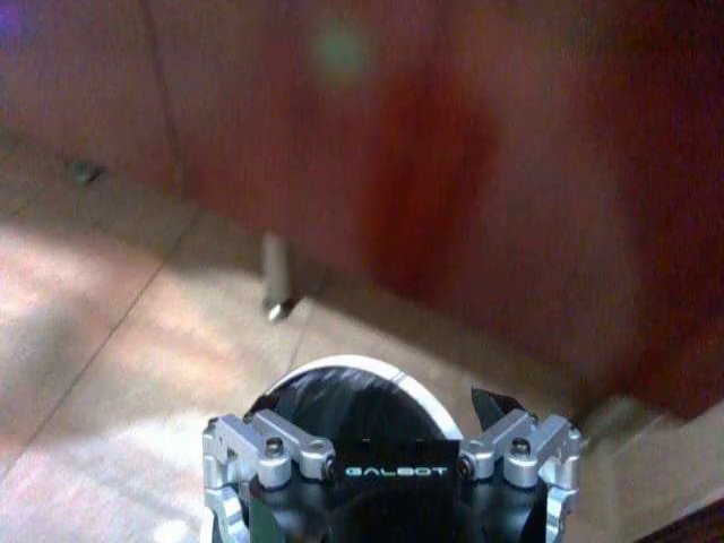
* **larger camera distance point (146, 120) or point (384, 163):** Point (146, 120).
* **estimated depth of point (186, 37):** 0.42 metres.
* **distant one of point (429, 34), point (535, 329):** Point (535, 329).
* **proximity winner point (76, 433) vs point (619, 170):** Point (619, 170).
